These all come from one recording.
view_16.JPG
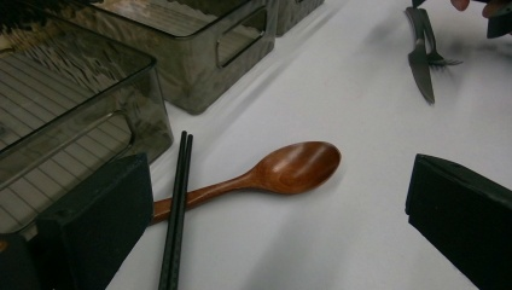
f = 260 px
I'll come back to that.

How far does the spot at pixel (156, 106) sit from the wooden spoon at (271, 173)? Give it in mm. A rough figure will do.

96 millimetres

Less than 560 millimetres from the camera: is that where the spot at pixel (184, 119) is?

Yes

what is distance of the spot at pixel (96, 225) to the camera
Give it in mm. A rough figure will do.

61 millimetres

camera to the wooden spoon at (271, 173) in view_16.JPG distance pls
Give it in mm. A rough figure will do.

194 millimetres

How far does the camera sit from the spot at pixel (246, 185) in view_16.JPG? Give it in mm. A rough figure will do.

191 millimetres

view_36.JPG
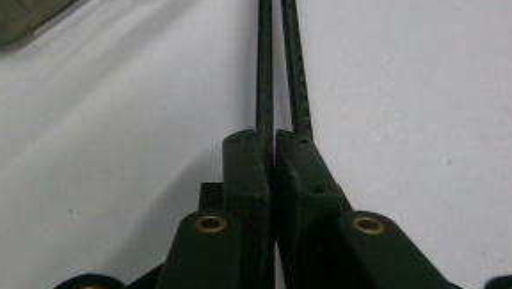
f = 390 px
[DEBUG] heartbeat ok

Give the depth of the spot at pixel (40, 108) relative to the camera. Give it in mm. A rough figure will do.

124 millimetres

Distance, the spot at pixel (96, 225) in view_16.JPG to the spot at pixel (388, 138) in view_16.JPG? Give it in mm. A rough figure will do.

241 millimetres

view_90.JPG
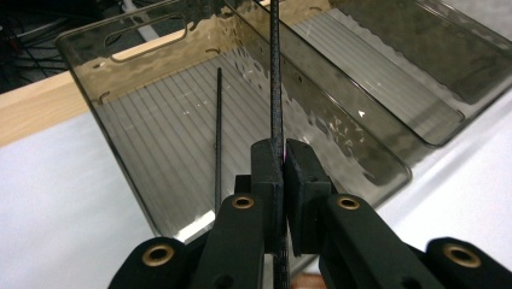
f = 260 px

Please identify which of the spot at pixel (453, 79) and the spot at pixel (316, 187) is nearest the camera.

The spot at pixel (316, 187)

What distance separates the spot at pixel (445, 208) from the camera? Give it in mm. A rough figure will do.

245 millimetres

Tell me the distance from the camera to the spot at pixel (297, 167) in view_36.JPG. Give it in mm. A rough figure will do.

85 millimetres

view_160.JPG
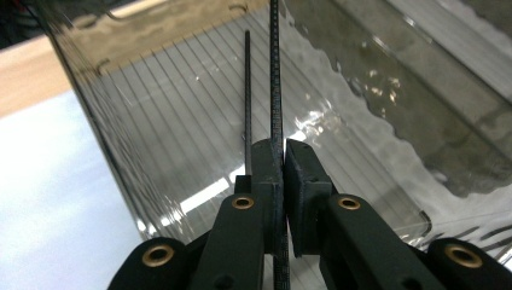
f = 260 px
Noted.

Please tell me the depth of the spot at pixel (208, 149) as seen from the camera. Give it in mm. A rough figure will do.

198 millimetres

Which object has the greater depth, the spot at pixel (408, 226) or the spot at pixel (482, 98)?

The spot at pixel (408, 226)

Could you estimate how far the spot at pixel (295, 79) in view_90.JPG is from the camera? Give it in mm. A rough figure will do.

229 millimetres

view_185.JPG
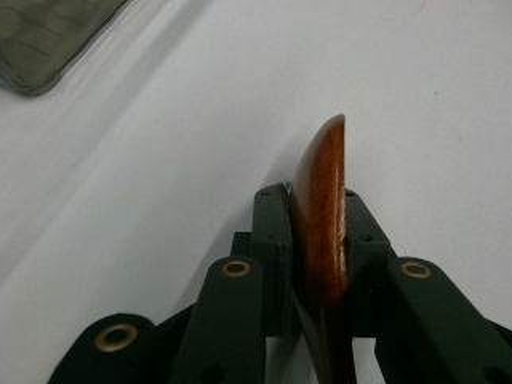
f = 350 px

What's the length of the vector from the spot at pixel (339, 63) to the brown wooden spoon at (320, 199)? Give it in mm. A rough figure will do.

88 millimetres

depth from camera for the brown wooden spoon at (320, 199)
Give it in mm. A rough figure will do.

79 millimetres

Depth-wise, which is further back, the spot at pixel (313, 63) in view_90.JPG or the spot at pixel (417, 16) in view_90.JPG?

The spot at pixel (417, 16) in view_90.JPG

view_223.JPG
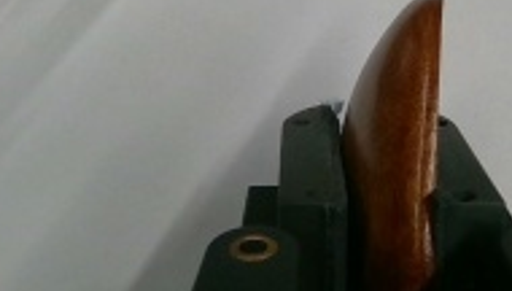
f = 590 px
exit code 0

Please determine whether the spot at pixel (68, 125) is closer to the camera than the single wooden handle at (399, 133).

No

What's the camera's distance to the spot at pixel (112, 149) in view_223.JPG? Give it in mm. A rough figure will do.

143 millimetres

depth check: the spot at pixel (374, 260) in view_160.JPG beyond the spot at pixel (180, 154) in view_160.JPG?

No

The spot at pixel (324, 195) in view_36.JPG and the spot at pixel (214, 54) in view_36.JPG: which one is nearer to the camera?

The spot at pixel (324, 195) in view_36.JPG

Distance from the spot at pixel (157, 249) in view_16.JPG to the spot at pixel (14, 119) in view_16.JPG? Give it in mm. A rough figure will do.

186 millimetres

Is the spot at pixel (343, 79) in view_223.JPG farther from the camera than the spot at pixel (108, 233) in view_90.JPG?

No

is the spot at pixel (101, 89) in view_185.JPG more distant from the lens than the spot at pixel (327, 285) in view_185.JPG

Yes

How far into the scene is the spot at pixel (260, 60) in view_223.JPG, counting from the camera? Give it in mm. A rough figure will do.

154 millimetres

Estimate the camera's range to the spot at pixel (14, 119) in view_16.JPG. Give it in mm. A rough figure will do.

230 millimetres

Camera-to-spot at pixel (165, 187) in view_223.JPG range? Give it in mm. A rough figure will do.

139 millimetres

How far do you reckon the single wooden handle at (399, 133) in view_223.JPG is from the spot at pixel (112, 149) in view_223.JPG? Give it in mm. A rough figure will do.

83 millimetres

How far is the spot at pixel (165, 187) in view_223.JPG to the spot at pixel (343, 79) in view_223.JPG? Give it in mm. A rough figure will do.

53 millimetres

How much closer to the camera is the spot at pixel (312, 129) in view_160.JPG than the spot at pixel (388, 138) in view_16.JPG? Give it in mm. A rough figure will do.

33 millimetres

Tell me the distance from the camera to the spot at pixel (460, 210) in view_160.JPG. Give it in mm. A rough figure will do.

190 millimetres

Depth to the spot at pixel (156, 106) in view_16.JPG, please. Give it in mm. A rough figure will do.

185 millimetres

